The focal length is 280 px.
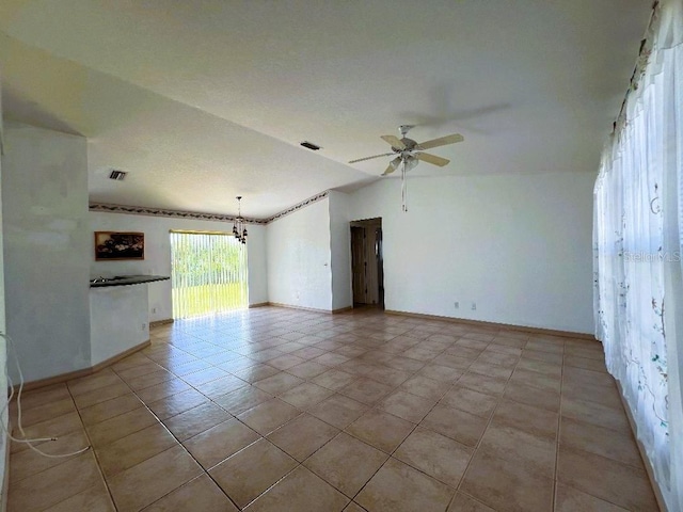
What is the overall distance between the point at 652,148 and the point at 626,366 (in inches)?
70.5

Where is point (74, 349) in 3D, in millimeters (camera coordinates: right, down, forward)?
(-3143, 1098, 3262)

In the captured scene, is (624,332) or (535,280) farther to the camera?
(535,280)

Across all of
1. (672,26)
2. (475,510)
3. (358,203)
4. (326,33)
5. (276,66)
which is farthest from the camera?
(358,203)

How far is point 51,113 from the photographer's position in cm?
287

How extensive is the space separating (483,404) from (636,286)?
4.87 feet

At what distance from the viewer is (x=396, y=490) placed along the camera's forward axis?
1.61 meters

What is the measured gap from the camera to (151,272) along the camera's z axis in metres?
5.96

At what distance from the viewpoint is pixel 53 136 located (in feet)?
10.4

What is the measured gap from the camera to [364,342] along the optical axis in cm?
438

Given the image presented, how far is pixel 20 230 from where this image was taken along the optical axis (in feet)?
9.71

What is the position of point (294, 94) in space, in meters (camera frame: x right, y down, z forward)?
(-0.44, -1.48, 2.54)

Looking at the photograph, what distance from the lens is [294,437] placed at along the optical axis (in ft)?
6.88

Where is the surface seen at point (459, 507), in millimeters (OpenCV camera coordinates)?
(636, 1355, 1496)

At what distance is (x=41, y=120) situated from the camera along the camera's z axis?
2957 mm

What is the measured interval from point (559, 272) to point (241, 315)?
6583 mm

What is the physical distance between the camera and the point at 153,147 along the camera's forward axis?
12.4 ft

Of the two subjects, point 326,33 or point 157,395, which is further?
point 157,395

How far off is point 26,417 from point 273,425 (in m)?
2.30

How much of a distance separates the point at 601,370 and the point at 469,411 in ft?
6.46

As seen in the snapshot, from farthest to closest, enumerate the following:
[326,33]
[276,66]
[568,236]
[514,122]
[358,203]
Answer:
[358,203] → [568,236] → [514,122] → [276,66] → [326,33]

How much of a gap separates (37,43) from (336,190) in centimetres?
518

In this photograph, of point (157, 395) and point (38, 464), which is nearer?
point (38, 464)
